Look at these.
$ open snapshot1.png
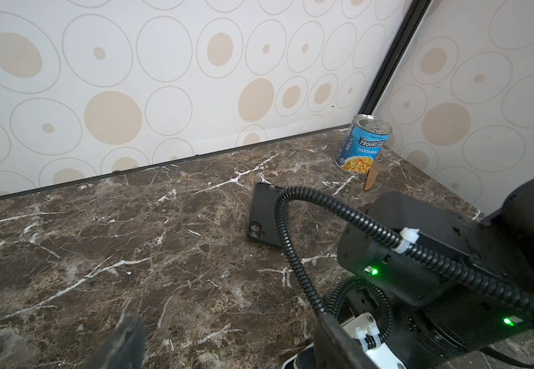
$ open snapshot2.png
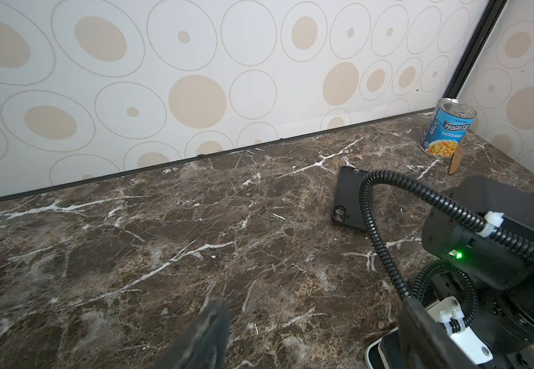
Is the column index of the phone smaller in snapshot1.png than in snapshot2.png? yes
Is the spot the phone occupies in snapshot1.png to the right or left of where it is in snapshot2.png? left
